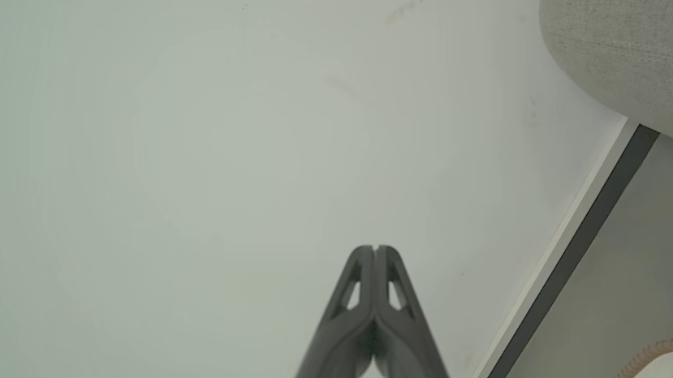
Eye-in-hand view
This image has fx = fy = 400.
Let me know the depth of the spot at <291, 46>. No need to be exact. Say it as you would aloud. Five hundred twenty-three millimetres
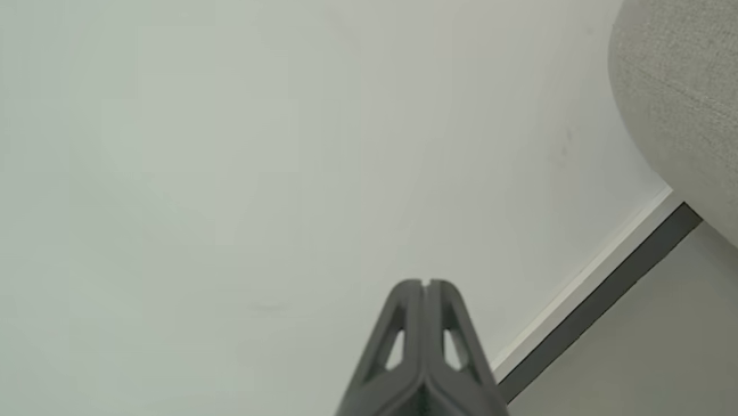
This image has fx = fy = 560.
Let me know the depth of the spot at <522, 206>. No need to be exact. Say it as you would aloud. Six hundred forty millimetres
